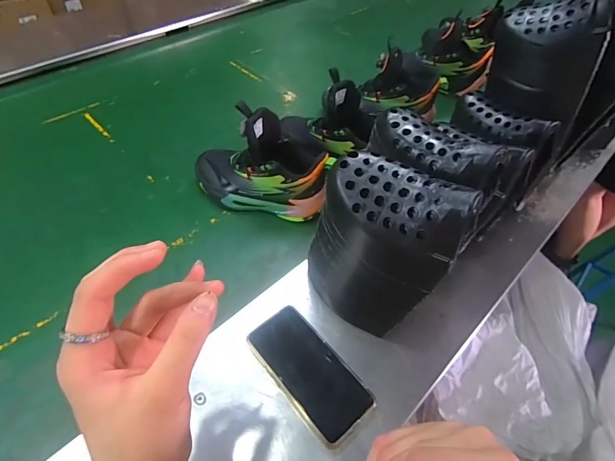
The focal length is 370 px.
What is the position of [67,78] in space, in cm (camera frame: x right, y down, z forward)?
(-57.7, -36.7, 89.6)

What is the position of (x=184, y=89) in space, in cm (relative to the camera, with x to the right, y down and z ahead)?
(-30.2, -34.5, 91.3)

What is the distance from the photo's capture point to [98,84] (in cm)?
88.4

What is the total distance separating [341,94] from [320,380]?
47.4 cm

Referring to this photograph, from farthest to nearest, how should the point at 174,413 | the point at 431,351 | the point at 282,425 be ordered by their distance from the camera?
the point at 431,351
the point at 282,425
the point at 174,413

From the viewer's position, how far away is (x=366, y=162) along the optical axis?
373 millimetres

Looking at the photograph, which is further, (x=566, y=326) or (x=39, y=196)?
(x=566, y=326)

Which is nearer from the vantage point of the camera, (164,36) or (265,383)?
(265,383)

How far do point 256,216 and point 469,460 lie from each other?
51.7 cm

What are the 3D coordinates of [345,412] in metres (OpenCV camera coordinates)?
(0.043, 0.203, 0.414)

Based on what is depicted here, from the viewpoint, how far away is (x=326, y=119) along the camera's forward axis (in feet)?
2.204

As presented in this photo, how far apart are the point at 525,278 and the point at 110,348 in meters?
1.141

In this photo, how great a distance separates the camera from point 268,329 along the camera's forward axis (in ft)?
1.531

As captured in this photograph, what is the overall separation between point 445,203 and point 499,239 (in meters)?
0.367

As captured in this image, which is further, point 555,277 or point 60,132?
point 555,277

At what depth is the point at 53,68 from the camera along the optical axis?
913mm

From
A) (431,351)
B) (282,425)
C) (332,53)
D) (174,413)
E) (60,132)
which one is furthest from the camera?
(332,53)

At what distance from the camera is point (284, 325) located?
1.552 ft

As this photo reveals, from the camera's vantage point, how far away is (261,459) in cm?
39.6

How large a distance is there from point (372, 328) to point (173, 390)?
0.333 m

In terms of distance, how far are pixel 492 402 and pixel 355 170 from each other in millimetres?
664

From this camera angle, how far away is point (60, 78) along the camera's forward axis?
2.936ft

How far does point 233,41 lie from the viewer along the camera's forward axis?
1.072 m
